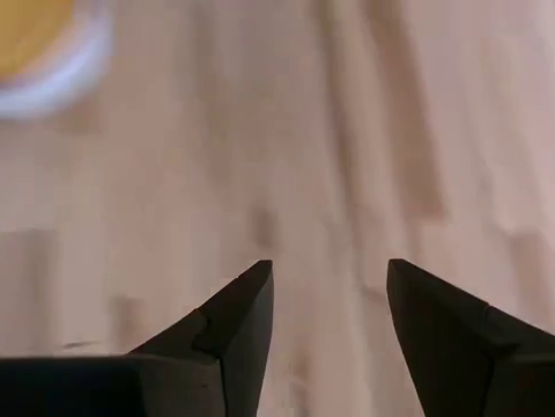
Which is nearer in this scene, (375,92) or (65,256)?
(65,256)

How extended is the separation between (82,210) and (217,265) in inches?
4.34

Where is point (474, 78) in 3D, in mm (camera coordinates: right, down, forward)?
(178, -118, 328)

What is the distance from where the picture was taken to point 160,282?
11.16 inches

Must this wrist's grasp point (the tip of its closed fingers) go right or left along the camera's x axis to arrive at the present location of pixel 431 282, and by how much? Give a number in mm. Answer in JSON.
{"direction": "right", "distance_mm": 19}

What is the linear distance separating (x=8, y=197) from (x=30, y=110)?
6.7 centimetres

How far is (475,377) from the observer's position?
0.061 meters

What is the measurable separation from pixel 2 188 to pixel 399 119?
1.041 ft

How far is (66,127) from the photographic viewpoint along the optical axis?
30.3cm

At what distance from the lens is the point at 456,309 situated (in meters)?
0.071

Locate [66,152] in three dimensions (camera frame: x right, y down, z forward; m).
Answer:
(-0.163, -0.043, 0.300)

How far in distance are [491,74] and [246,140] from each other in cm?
23.1

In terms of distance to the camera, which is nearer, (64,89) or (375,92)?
(64,89)

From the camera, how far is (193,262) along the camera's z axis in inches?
11.31

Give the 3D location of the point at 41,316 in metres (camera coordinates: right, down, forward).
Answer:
(-0.168, 0.077, 0.276)

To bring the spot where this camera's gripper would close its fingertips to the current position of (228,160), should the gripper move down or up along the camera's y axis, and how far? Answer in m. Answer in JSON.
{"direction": "up", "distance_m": 0.057}

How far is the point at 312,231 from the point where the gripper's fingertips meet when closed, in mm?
188

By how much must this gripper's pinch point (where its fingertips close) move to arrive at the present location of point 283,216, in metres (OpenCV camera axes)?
(-0.012, -0.013, 0.189)

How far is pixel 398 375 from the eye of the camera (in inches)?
10.90

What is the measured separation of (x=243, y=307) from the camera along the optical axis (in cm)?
7.5

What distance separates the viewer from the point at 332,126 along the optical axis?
31.3cm

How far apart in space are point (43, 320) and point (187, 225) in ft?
0.393

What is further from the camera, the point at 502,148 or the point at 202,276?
the point at 502,148

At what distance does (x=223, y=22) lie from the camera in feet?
1.074

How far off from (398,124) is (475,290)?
5.92 inches
